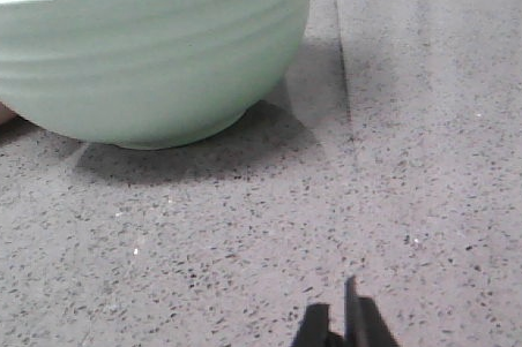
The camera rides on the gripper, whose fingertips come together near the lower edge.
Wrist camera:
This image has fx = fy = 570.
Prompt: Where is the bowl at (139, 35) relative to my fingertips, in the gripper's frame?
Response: left by 8.0 centimetres, up by 4.9 centimetres, forward by 13.5 centimetres

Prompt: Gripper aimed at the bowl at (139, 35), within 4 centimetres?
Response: no

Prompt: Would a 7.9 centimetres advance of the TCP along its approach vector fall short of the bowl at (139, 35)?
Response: yes

